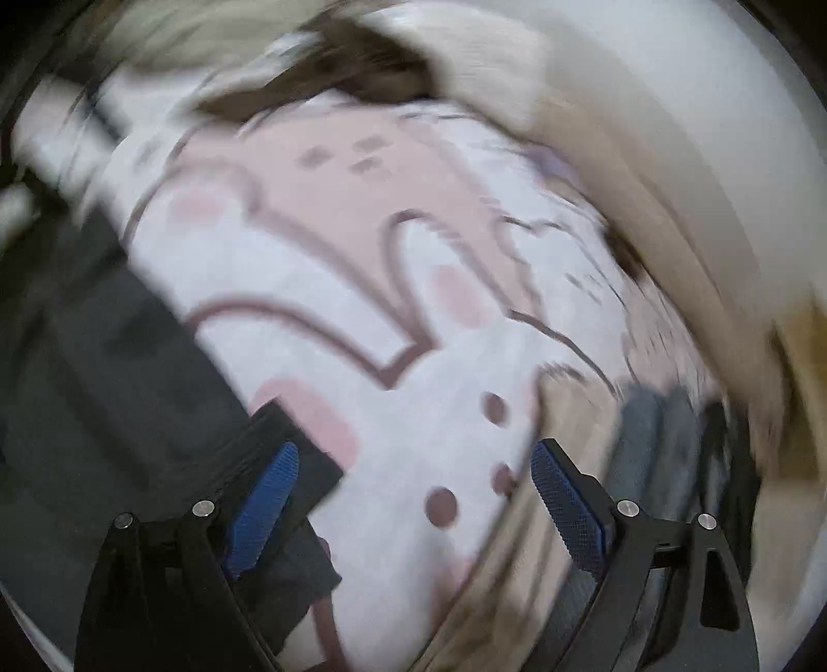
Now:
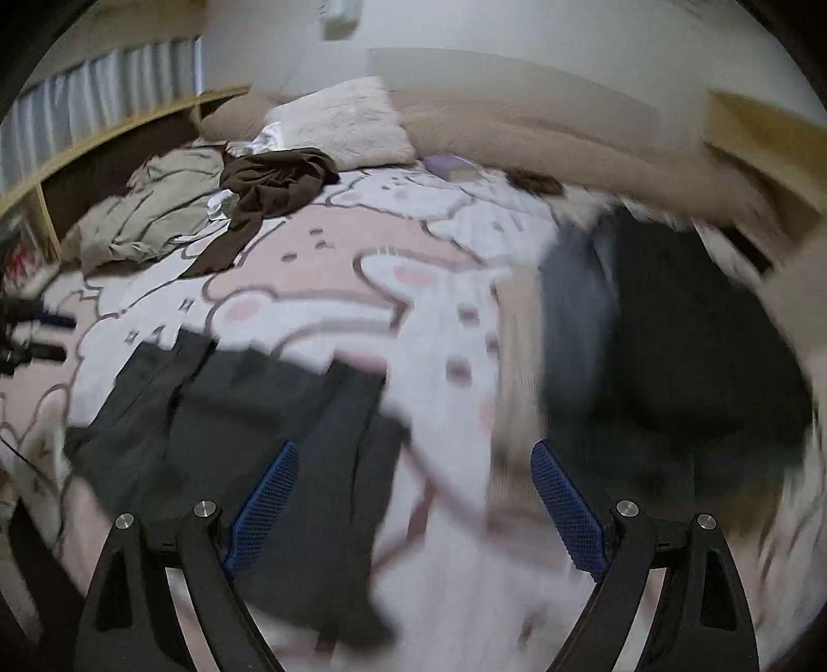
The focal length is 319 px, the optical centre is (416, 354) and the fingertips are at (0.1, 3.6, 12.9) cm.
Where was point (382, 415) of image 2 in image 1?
[312, 531]
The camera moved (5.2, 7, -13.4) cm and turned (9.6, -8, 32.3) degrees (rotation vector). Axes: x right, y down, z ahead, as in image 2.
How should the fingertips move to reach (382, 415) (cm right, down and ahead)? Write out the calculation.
Match in image 1: (312, 531)
Lens distortion: too large to triangulate
Estimated depth ≈ 24.9 cm
Right of the camera = (x - centre x) × depth / focal length = (382 - 416) × 24.9 / 319 = -2.7 cm
Down from the camera = (y - centre y) × depth / focal length = (415 - 354) × 24.9 / 319 = 4.8 cm
Offset = (right, down, depth) - fingertips = (-2.7, 4.8, 24.9) - (0.1, 3.6, 12.9) = (-2.8, 1.2, 12.0) cm
Between the fingers? no
